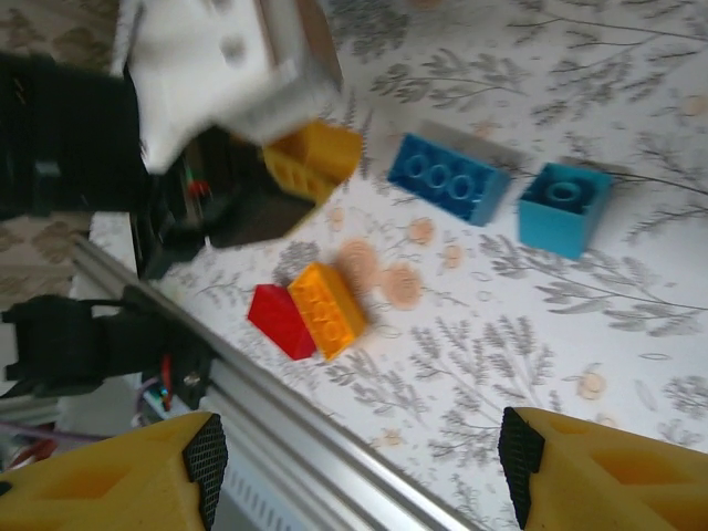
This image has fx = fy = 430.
If a cloth were dragged sideways across the view toward the right, which would be the final one it met, the light blue lego @ 564,204 or the metal rail @ 333,433?
Answer:
The light blue lego.
If I tell you to grab whichever is farther left in the image, which do you take, the metal rail @ 333,433 or the light blue lego @ 564,204?
Answer:
The metal rail.
If this photo were flipped upside down, would the light blue lego @ 564,204 appear above the metal rail @ 333,433?
Answer:
No.
In a depth map where nearer surfaces are rendered brighter, which of the metal rail @ 333,433 or the light blue lego @ 564,204 would appear darker?
Answer:
The metal rail.
Suppose the light blue lego @ 564,204 and the metal rail @ 333,433 were shifted, keeping their distances from the camera, so it looked straight through both. Which would be at the back, the metal rail @ 333,433 or the light blue lego @ 564,204?
Answer:
The metal rail.
